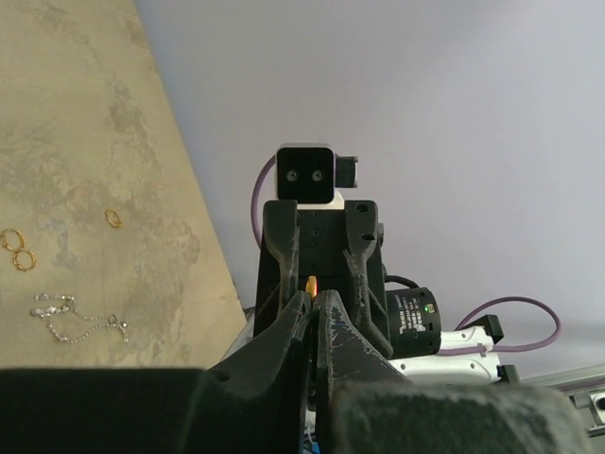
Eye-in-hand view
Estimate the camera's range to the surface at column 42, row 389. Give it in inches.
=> 1.3 in
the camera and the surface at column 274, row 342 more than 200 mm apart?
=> No
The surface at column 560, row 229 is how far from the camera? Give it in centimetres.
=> 70.9 cm
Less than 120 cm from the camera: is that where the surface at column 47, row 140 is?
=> Yes
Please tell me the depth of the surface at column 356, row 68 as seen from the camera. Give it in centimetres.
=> 72.4 cm
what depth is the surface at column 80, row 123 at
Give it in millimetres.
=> 524 mm
